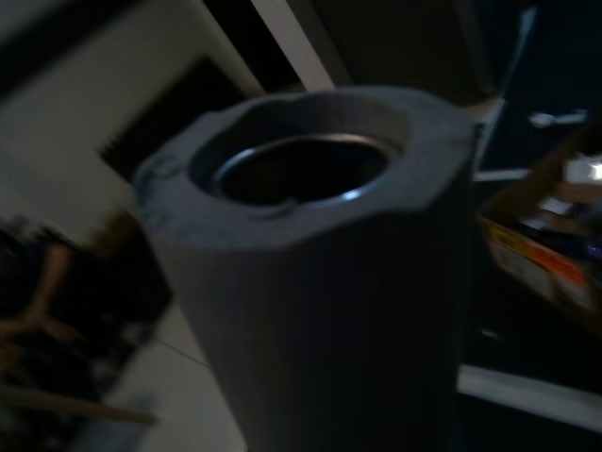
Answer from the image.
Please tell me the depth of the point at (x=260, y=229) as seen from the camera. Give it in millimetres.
80

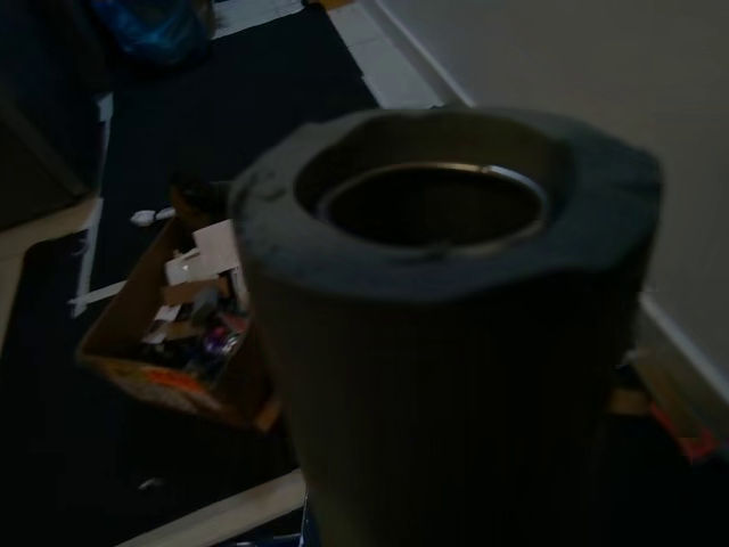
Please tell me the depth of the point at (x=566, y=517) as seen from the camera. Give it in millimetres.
80

